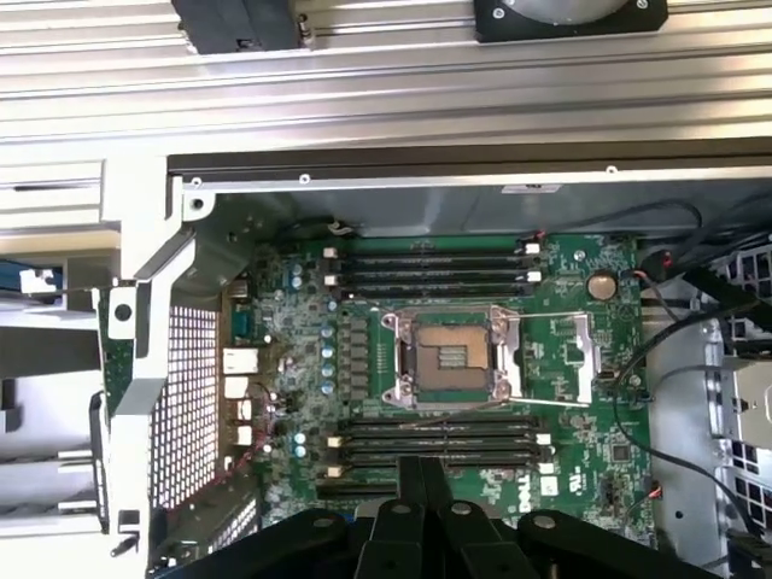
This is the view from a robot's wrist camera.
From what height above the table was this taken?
37.2 cm
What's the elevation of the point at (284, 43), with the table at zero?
1.5 cm
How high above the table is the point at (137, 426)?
16.3 cm
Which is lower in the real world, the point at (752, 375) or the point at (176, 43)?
the point at (176, 43)
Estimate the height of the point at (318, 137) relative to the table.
0.0 cm
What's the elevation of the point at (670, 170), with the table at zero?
16.2 cm
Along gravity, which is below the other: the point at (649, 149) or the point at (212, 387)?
the point at (212, 387)
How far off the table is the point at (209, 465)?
5.5 cm
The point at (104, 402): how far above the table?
7.7 cm
